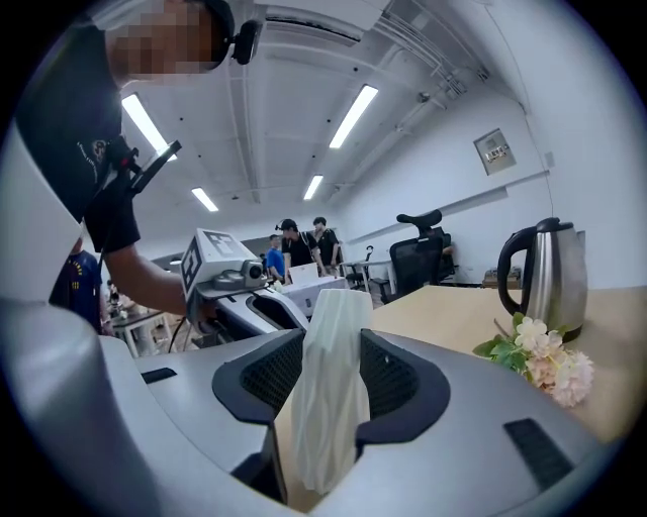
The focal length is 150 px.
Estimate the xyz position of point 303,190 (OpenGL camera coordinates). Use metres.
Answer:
(-0.881, 2.233, -4.646)

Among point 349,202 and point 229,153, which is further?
point 349,202

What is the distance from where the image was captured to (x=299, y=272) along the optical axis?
1.809m

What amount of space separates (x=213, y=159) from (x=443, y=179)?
4.452m

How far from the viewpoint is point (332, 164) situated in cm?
340.9

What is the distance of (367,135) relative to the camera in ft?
8.389

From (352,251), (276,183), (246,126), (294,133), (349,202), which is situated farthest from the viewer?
(352,251)

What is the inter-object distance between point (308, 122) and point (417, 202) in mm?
2479

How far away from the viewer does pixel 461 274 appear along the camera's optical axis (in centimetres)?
216.1

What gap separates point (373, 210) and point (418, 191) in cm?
138.1

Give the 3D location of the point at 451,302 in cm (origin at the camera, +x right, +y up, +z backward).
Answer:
(41.8, -15.0, -44.2)

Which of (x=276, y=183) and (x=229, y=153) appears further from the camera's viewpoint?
(x=276, y=183)

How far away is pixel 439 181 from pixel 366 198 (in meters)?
2.045

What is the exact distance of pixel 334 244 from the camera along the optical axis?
266.7 centimetres

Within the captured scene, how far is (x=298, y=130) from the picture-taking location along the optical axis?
7.620 feet

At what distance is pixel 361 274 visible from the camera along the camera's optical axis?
154.06 inches

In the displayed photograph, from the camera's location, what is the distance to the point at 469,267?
2003 millimetres
